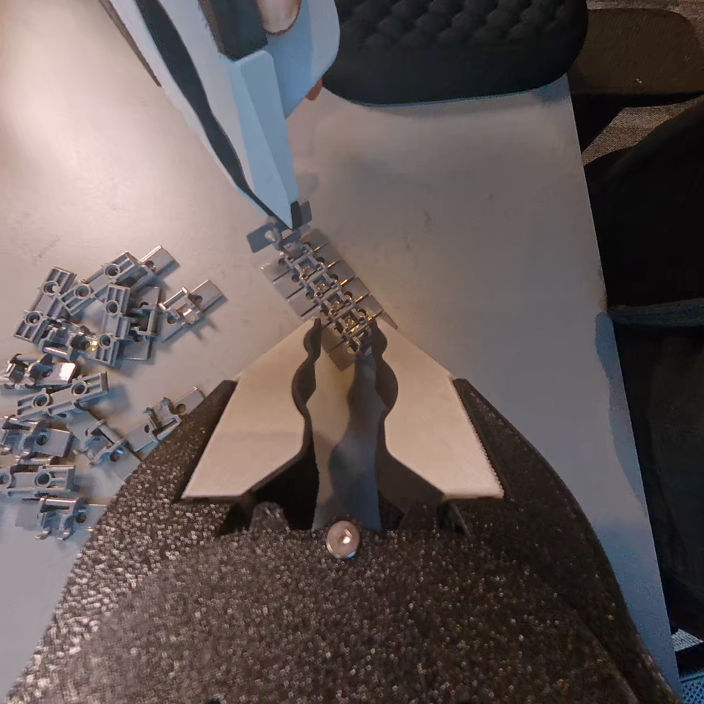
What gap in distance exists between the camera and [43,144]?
16.1cm

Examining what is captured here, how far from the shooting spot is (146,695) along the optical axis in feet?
0.12

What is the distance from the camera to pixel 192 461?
0.07 meters

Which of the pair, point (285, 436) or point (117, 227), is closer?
point (285, 436)

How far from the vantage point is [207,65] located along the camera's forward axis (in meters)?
0.09

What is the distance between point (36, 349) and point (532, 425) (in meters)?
0.26

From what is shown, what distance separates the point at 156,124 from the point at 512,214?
8.44 inches

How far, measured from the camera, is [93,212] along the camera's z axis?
158 mm

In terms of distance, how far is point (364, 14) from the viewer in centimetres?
16.7

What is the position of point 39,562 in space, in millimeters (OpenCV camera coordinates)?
(-139, 93, 131)

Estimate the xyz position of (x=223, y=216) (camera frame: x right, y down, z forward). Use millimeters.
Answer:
(-71, -75, 164)

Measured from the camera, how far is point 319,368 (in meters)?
0.15

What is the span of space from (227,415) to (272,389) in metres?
0.01

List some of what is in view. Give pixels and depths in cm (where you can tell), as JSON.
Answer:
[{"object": "joined grey chain", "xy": [323, 293]}, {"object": "white table", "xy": [457, 213], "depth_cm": 17.5}]

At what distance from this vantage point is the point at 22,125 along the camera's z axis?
16.2 centimetres

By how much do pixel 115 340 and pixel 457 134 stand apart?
0.22 meters

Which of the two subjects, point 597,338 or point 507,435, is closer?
point 507,435
